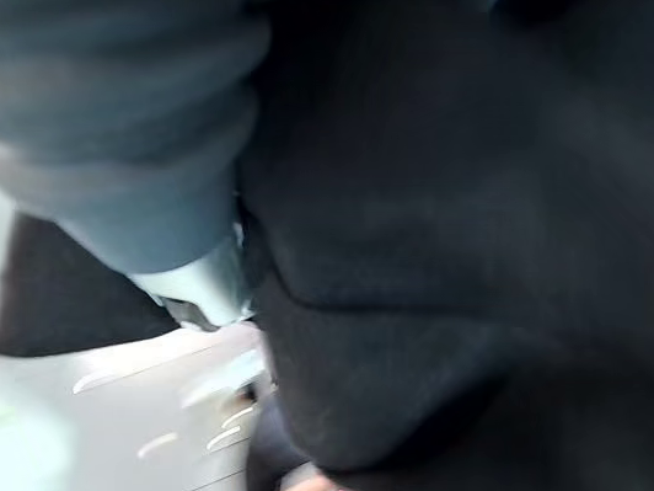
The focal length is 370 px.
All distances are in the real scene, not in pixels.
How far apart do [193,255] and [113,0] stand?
0.193 feet

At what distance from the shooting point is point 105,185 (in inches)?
2.91

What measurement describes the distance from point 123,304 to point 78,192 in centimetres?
5.8

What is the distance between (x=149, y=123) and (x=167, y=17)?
0.72 inches

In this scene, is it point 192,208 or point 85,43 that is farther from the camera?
point 192,208

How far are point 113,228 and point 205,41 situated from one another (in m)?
0.047

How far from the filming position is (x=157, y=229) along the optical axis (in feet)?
0.286

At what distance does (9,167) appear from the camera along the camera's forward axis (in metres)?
0.072

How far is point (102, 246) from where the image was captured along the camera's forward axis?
8.9 cm

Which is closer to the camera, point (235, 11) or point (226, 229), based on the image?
point (235, 11)

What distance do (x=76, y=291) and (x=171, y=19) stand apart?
94 millimetres

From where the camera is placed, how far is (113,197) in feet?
0.250

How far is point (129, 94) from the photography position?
0.061m

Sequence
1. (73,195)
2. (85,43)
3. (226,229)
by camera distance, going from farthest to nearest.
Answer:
(226,229)
(73,195)
(85,43)

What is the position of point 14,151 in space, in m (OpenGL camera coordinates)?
(-0.059, 0.018, -0.068)

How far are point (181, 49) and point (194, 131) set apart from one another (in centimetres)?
1.6

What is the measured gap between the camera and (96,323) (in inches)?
4.69

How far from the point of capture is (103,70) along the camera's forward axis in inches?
2.28

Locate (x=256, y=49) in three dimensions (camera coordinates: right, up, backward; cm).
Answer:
(-1.4, 3.7, -7.0)

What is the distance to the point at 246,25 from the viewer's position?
0.067 m

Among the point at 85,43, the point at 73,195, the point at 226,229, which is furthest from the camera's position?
the point at 226,229

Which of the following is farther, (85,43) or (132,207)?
(132,207)

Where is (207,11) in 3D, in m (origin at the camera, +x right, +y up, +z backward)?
(-0.020, 0.039, -0.061)
